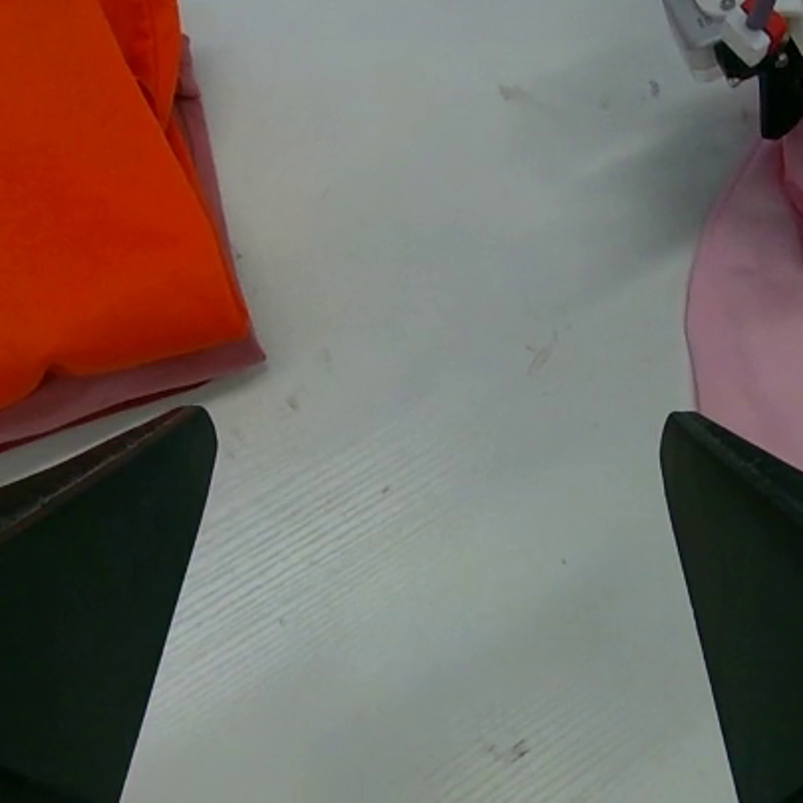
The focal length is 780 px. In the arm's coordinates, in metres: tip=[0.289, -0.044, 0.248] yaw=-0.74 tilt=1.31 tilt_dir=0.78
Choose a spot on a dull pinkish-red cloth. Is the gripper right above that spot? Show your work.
Dull pinkish-red cloth: pixel (68, 400)
Going straight down, the gripper lands at: (377, 577)
Gap right in the image ≈ -0.134 m
Gap up in the image ≈ 0.062 m
Image right, in the arm's axes = (cos(yaw), sin(yaw)) = (cos(-0.74), sin(-0.74)) = (0.738, -0.674)
Image up, in the arm's axes = (-sin(yaw), cos(yaw)) = (0.674, 0.738)
Move = gap right × image right + gap up × image up = -0.134 × (0.738, -0.674) + 0.062 × (0.674, 0.738) = (-0.057, 0.136) m
New position = tip + move = (0.289, -0.044) + (-0.057, 0.136) = (0.232, 0.092) m
Length of the move = √((-0.057)² + 0.136²) = 0.147 m
Lined up (within 0.02 m)? 0.147 ≥ 0.02, so no
